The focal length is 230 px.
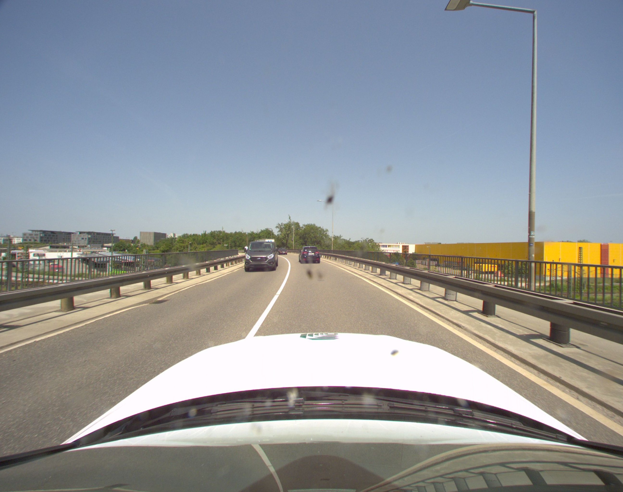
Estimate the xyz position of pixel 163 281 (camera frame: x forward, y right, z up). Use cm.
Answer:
(990, -648, -156)

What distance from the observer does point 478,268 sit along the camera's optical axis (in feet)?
28.2

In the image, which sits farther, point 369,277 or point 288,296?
point 369,277

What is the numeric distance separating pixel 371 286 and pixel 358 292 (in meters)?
1.20

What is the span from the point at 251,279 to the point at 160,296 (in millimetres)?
4369

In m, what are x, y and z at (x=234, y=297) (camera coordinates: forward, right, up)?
(7.23, -2.51, -1.61)

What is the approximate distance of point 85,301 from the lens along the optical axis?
20.9 feet

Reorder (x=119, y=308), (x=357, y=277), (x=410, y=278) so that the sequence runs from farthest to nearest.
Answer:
(x=357, y=277) → (x=410, y=278) → (x=119, y=308)

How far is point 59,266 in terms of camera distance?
781 centimetres

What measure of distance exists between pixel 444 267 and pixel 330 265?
925cm

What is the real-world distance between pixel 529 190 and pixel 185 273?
13309mm

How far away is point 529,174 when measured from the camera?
275 inches

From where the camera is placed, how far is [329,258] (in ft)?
86.2

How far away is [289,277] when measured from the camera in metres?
11.8

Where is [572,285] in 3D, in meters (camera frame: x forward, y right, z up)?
(5.57, 6.13, -0.96)

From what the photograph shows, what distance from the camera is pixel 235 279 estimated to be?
1151 cm

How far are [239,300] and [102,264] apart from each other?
22.8 ft

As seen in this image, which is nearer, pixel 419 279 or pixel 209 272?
pixel 419 279

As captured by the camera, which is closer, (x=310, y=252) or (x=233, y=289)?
(x=233, y=289)

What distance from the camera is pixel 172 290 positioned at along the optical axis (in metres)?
8.36

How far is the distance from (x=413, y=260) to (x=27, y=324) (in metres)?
14.7

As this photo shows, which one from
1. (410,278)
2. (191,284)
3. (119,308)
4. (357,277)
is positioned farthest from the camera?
(357,277)

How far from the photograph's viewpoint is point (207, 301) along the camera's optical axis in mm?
6793
